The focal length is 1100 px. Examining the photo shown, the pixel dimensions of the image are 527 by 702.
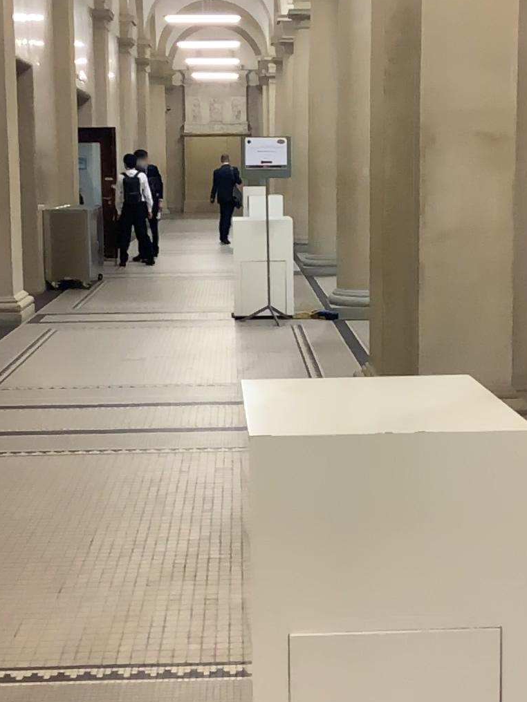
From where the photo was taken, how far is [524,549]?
2326mm

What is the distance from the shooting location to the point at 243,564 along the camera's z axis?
239cm

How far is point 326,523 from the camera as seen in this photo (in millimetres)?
2292

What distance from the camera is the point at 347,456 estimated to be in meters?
2.27

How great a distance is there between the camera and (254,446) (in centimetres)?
233
